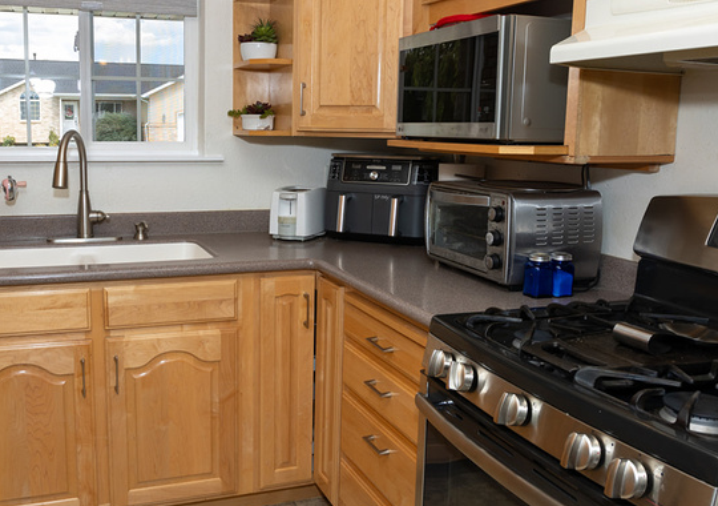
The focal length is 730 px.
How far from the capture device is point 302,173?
120 inches

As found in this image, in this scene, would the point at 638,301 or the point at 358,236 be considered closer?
the point at 638,301

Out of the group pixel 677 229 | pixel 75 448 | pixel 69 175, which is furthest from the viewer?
pixel 69 175

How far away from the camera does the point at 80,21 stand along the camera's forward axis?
267 centimetres

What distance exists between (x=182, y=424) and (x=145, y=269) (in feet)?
1.73

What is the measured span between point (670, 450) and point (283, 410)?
1529 mm

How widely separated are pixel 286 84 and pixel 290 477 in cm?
142

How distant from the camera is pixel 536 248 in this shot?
198cm

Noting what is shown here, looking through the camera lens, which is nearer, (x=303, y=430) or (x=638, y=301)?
(x=638, y=301)

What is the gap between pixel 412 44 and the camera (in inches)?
91.6

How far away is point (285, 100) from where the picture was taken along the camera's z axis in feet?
9.02

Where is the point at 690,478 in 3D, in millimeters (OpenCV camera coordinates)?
(452, 312, 1091)

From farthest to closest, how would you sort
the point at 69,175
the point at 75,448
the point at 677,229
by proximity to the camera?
the point at 69,175 > the point at 75,448 > the point at 677,229

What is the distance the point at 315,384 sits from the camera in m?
2.47

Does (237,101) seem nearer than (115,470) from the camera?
No

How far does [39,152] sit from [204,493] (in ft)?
4.57

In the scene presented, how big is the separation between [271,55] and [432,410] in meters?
1.59

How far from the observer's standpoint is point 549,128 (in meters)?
1.95

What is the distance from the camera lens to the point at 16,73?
262cm

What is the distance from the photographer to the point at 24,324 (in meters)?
2.05

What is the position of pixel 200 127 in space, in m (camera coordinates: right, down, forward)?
(-0.64, -0.51, 2.88)

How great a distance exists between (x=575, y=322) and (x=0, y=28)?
87.6 inches

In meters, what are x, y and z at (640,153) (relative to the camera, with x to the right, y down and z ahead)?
(0.69, -0.25, 1.94)
